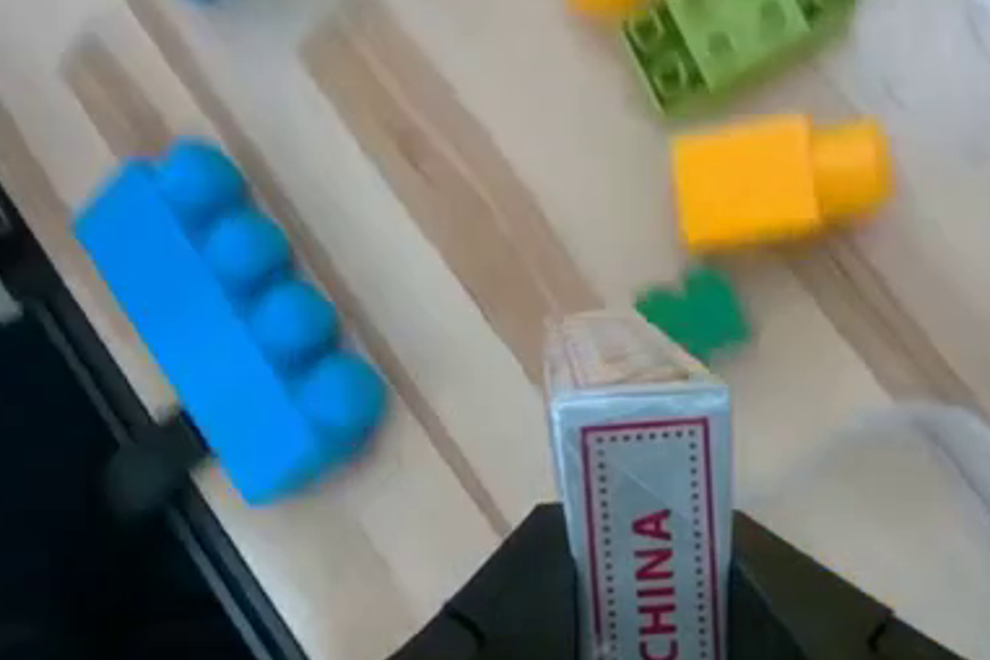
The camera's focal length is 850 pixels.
Operator: The yellow-orange block at <775, 175>, length end to end?
A. 6 centimeters
B. 12 centimeters
C. 3 centimeters
D. 1 centimeter
Robot: A.
Operator: the yellow-orange block at <775, 175> how wide
A. 2 centimeters
B. 3 centimeters
Robot: B.
Operator: Quick one: depth of the green brick at <747, 16>?
A. 35 centimeters
B. 24 centimeters
Robot: B.
